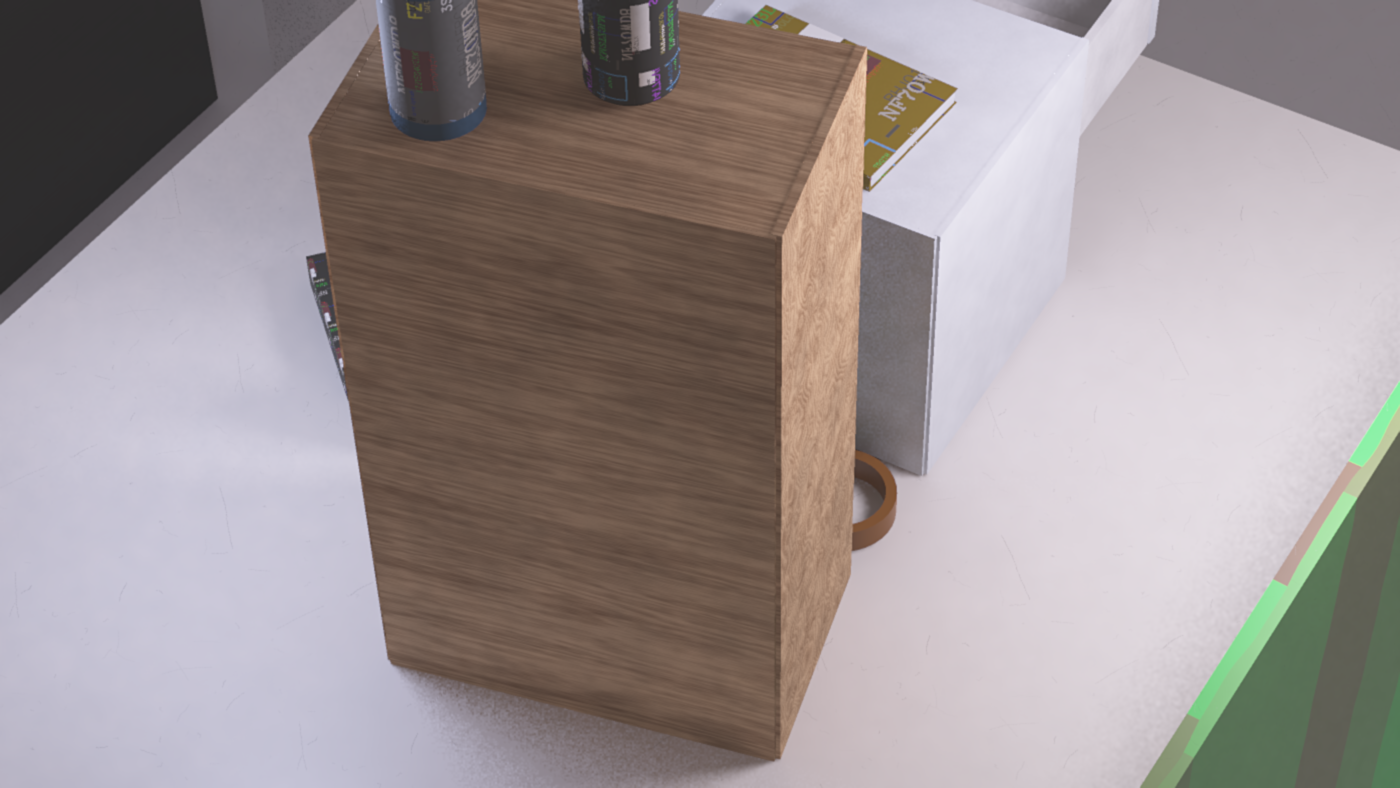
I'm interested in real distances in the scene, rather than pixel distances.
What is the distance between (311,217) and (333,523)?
1.245ft

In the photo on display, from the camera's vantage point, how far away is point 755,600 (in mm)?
2172

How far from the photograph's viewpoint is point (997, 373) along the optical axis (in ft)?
8.491

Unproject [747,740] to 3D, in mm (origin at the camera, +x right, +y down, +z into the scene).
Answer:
(37, 270, 2300)

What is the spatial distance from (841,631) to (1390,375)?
0.562 m

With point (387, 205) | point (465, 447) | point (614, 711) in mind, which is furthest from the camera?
point (614, 711)

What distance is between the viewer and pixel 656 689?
2291mm

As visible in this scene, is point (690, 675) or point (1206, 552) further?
point (1206, 552)

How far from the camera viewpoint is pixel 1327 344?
261.0 centimetres

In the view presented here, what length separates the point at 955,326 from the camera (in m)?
2.428

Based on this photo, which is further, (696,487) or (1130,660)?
(1130,660)

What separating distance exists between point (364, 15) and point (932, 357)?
828 mm

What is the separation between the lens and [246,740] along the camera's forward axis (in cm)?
233.3

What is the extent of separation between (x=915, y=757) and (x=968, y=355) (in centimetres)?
36.9

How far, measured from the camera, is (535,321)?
203.0 cm

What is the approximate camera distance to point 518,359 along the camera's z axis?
6.773 ft

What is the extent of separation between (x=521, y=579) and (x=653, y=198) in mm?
429

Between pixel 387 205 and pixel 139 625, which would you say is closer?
pixel 387 205

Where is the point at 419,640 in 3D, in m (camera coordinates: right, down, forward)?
(-0.223, 0.196, 2.346)

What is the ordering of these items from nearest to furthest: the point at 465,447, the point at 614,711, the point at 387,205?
the point at 387,205 → the point at 465,447 → the point at 614,711

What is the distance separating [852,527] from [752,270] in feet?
1.820

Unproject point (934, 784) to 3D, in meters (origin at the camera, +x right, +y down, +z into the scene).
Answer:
(0.182, 0.303, 2.292)

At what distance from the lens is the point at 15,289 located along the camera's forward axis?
12.357 feet
